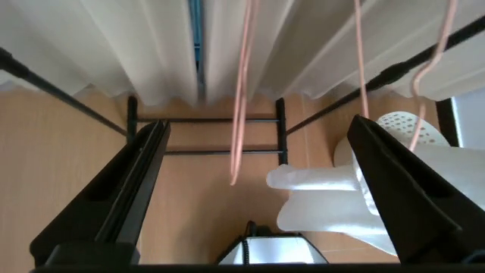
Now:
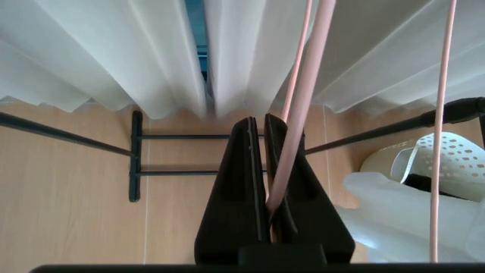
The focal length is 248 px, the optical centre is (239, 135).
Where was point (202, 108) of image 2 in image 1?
[194, 93]
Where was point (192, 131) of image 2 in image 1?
[183, 116]
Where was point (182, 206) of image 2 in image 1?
[175, 183]
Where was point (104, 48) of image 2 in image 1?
[114, 31]
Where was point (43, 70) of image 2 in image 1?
[51, 54]
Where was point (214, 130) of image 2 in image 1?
[203, 115]
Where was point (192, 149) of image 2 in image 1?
[183, 132]
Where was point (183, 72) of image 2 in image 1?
[179, 56]
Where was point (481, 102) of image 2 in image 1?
[401, 67]
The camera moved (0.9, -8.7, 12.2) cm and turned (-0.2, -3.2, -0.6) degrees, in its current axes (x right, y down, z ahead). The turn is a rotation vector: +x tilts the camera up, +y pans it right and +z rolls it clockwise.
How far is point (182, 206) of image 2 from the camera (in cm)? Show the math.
Same point in image 1: (175, 183)
Lens distortion: small
Without the rotation = (175, 183) rotated by (0.2, 3.2, 0.6) degrees = (189, 181)
Shift in y = 181 - 206 = -25 px
Pixels from centre = 181 - 135 = 46 px
Depth = (focal length * move down - pixels from centre * move ahead) / shift = (248 * (-8.7) - 46 * 12.2) / (-25) = (-2157.6 - 561.2) / (-25) = -2718.8 / (-25) = 108.8 cm
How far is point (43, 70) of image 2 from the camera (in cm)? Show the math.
Same point in image 1: (51, 54)
Lens distortion: small
Without the rotation = (51, 54) rotated by (0.2, 3.2, 0.6) degrees = (73, 54)
Shift in x = 73 - 43 = 30 px
Pixels from centre = 73 - 239 = -166 px
Depth = (focal length * move right - pixels from centre * move ahead) / shift = (248 * 0.9 - (-166) * 12.2) / 30 = (223.2 - (-2025.2)) / 30 = 2248.4 / 30 = 74.9 cm
